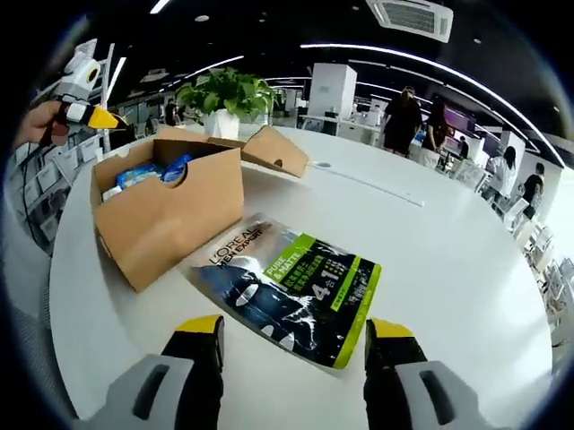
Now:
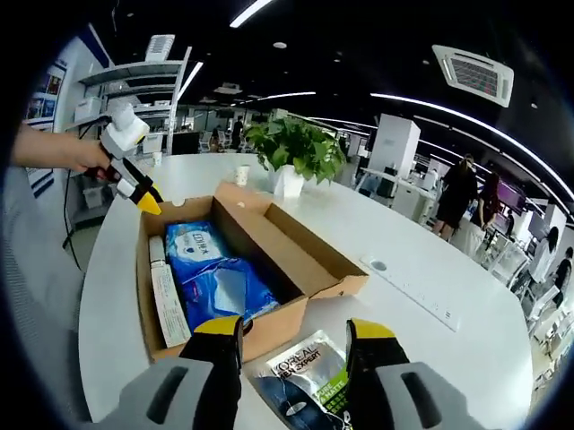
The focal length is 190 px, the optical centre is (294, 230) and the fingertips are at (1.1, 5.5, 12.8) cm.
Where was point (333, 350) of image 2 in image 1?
[278, 228]
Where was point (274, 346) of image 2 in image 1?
[212, 235]
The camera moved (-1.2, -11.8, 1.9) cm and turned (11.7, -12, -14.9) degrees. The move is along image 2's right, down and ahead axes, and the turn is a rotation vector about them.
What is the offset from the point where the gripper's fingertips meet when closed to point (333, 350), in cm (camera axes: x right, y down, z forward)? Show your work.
In image 1: (278, 228)
Lens distortion: too large to triangulate
Depth by eye ≈ 21.2 cm
Right of the camera ≈ 5.1 cm
Down from the camera ≈ 16.0 cm
From the fingertips = (right, down, depth) − fingertips = (5.1, 16.0, 21.2) − (1.1, 5.5, 12.8) = (4.0, 10.5, 8.4) cm
Between the fingers? no
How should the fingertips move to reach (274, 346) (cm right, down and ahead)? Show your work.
In image 1: (212, 235)
Lens distortion: too large to triangulate
Depth by eye ≈ 19.7 cm
Right of the camera ≈ -2.3 cm
Down from the camera ≈ 13.9 cm
From the fingertips = (right, down, depth) − fingertips = (-2.3, 13.9, 19.7) − (1.1, 5.5, 12.8) = (-3.4, 8.4, 6.9) cm
Between the fingers? no
